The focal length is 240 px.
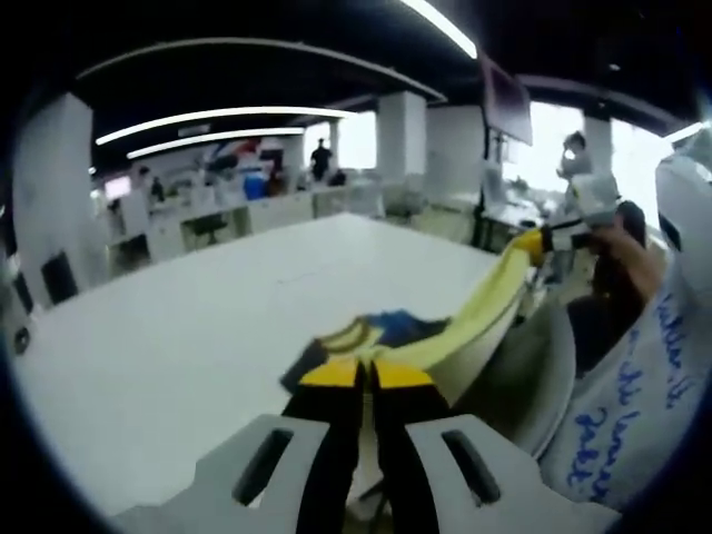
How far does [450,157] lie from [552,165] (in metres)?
2.233

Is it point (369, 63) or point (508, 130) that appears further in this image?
point (369, 63)

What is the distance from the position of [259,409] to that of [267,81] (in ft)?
15.097

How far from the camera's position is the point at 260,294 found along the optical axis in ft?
2.100

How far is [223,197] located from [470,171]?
4.441 meters

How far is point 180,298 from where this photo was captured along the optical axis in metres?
0.584

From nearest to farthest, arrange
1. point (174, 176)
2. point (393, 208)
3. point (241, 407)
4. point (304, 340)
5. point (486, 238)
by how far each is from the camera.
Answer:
point (241, 407) → point (304, 340) → point (486, 238) → point (393, 208) → point (174, 176)

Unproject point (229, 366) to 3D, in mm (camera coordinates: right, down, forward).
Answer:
(-268, 209, 384)

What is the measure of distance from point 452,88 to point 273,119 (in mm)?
4409

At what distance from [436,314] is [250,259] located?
716mm

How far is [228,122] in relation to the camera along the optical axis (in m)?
4.470

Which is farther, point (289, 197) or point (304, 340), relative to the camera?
point (289, 197)

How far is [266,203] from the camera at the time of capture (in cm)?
236.3

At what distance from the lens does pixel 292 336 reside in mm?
484

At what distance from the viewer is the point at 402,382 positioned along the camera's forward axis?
3.51 inches

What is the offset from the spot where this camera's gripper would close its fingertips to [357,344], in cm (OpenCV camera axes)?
(-1.0, 11.3, 32.6)

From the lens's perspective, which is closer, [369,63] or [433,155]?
[369,63]

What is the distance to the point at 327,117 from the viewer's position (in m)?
5.125

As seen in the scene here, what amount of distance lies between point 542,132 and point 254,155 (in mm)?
6371

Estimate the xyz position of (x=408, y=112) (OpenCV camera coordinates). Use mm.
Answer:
(858, -2859, 3856)

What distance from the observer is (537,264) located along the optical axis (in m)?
0.298

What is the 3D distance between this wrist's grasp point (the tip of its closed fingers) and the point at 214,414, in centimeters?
35.8

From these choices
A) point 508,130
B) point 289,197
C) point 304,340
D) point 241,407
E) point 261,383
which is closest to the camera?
point 241,407

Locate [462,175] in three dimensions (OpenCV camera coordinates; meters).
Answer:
(2.061, -1.818, 4.450)

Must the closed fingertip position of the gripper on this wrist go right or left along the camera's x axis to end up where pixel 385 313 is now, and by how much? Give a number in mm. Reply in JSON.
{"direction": "right", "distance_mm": 54}

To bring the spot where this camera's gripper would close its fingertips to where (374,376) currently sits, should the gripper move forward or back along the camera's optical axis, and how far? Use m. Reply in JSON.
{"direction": "back", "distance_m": 0.019}

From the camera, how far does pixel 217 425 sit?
0.258 m
